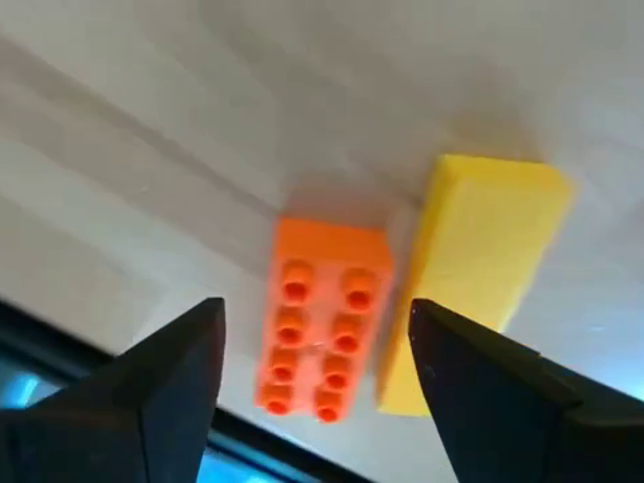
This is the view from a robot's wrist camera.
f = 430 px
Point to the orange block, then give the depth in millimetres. (321, 334), 114 millimetres
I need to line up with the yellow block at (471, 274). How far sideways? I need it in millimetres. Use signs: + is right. +37
